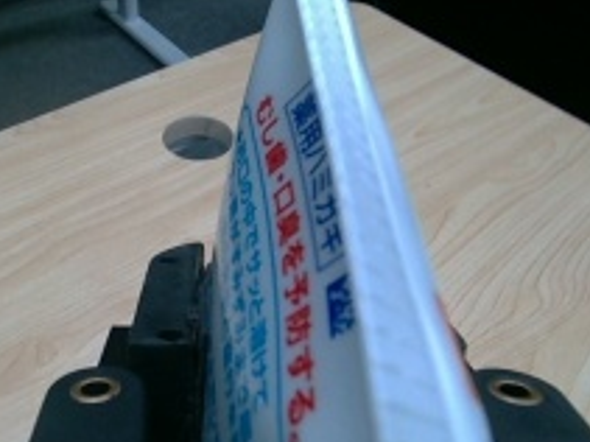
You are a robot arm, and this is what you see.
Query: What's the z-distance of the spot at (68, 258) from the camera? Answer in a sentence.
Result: Measured from the camera, the spot at (68, 258) is 13 inches away.
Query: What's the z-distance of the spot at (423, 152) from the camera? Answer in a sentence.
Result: Measured from the camera, the spot at (423, 152) is 18 inches away.
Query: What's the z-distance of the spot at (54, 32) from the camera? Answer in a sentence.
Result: Measured from the camera, the spot at (54, 32) is 66 inches away.
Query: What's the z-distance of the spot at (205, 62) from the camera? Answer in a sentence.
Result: Measured from the camera, the spot at (205, 62) is 19 inches away.
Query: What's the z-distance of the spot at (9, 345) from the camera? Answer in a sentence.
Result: Measured from the camera, the spot at (9, 345) is 11 inches away.
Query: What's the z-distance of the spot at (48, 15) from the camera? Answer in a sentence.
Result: Measured from the camera, the spot at (48, 15) is 68 inches away.
